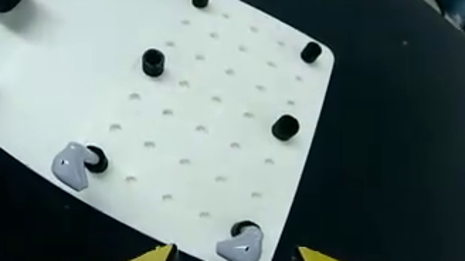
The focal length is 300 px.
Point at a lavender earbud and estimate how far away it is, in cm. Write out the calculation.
Position in the image: (243, 243)
Opposite edges: (231, 234), (257, 260)
Apparent size = √((257 − 231)² + (260 − 234)²) = 37 px
Actual size ≈ 1.4 cm
Depth = focal length × actual size / apparent size = 300 × 1.4 / 37 = 11.4 cm
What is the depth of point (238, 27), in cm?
18.6
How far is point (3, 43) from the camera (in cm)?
13.9
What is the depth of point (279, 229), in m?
0.150
